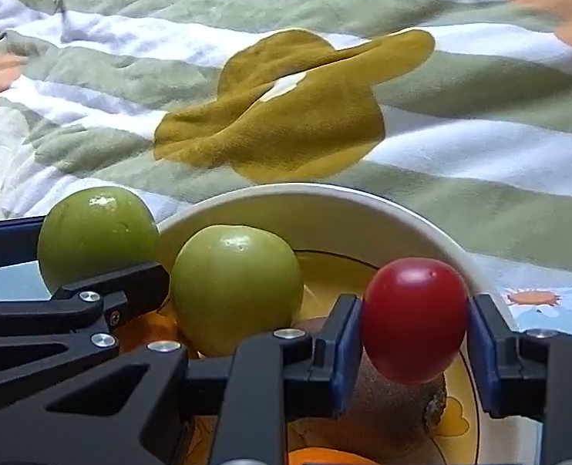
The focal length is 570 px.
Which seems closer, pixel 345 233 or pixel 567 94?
pixel 345 233

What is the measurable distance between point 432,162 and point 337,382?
0.43 metres

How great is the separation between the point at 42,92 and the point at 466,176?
62.0 centimetres

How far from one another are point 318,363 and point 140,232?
136 mm

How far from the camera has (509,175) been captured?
473 mm

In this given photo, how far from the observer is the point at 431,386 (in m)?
0.19

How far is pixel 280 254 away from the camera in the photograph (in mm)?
226

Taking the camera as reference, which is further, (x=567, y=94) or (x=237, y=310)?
(x=567, y=94)

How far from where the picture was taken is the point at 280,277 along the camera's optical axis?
223mm

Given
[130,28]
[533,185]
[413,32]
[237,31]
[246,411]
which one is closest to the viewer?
[246,411]

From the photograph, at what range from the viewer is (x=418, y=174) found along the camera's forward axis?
19.68 inches

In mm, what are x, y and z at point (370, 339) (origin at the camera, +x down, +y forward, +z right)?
(26, 138, 20)

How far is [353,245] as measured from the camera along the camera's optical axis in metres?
0.25

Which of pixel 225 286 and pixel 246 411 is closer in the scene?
pixel 246 411

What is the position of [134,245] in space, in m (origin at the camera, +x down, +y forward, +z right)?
(0.006, 0.222, -0.060)

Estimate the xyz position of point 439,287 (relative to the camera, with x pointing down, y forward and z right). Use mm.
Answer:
(13, 134, 36)

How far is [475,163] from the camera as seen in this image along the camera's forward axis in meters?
0.49

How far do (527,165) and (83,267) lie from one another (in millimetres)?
394

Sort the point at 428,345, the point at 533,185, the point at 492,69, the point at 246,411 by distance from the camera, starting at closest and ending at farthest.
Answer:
the point at 246,411 < the point at 428,345 < the point at 533,185 < the point at 492,69

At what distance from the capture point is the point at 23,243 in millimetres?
232

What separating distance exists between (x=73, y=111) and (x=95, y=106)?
3.6 centimetres

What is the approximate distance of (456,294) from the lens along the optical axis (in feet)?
0.44

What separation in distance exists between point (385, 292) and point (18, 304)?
10.9 centimetres
